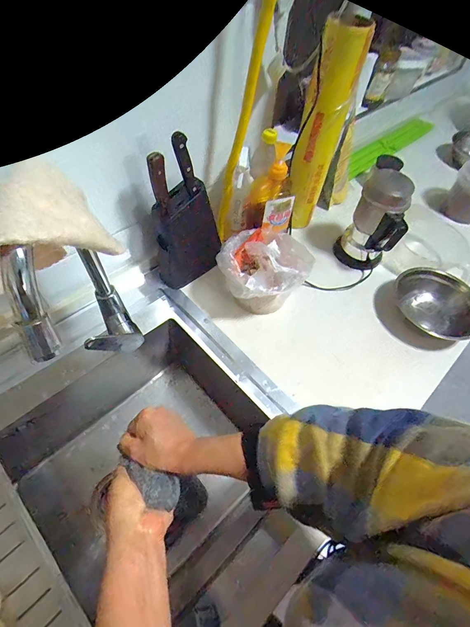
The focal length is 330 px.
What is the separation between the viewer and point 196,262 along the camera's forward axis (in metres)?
0.66

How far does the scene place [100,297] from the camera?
21.26 inches

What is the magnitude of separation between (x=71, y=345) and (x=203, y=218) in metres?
0.37

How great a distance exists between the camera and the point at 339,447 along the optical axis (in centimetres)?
30.4

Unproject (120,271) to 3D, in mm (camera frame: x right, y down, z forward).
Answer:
(-253, -93, 720)

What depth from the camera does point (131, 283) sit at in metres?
0.73

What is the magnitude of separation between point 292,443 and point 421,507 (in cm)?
12.9

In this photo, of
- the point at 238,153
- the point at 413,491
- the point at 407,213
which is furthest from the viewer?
the point at 407,213

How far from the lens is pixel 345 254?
2.739ft

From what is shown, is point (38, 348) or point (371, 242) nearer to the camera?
point (38, 348)

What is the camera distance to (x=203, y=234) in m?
0.64

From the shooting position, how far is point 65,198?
12.52 inches

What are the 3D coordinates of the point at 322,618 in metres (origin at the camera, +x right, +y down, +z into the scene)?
(0.065, 0.228, 0.244)

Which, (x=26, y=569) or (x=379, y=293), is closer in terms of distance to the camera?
(x=26, y=569)

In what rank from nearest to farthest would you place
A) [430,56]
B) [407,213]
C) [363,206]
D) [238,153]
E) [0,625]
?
[0,625] < [238,153] < [363,206] < [407,213] < [430,56]

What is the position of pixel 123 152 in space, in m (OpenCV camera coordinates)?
(-0.193, -0.279, 0.566)

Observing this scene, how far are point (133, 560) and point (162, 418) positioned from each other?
0.16 meters

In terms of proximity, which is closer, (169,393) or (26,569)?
(26,569)

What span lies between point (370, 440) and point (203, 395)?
526mm

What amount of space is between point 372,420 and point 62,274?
57.3 cm

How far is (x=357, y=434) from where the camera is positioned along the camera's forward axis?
0.30 metres

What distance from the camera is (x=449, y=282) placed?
72.1 centimetres

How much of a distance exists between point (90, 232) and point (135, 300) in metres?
0.44
